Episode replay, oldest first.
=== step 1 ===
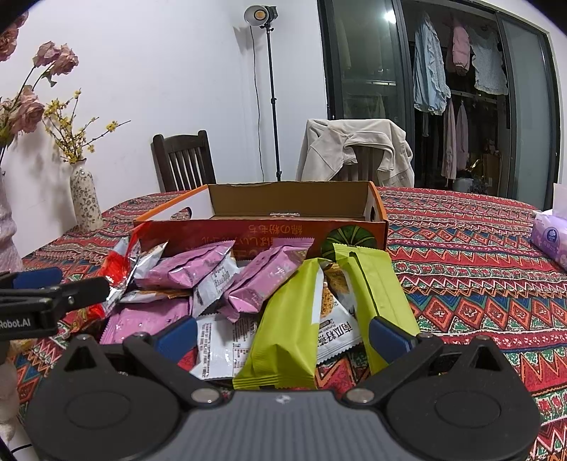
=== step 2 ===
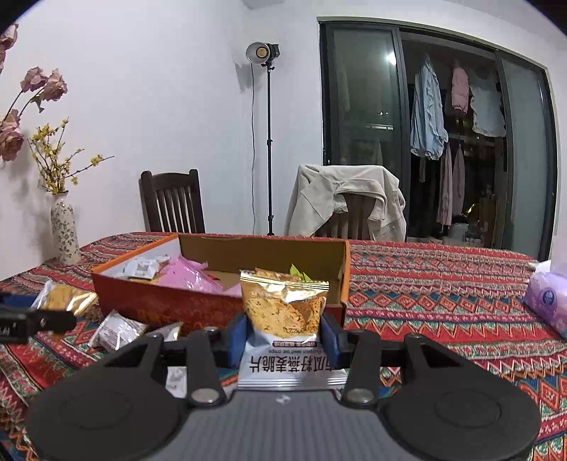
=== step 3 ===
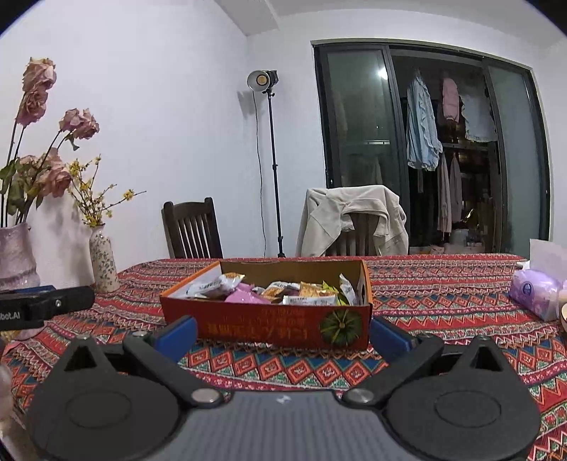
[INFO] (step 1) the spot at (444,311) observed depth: 219 mm
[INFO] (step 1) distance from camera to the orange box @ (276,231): 275 mm
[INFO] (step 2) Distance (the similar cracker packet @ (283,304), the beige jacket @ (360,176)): 1153 mm
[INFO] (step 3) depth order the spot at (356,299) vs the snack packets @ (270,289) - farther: the snack packets @ (270,289)
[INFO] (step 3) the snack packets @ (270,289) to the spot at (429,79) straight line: 2984 mm
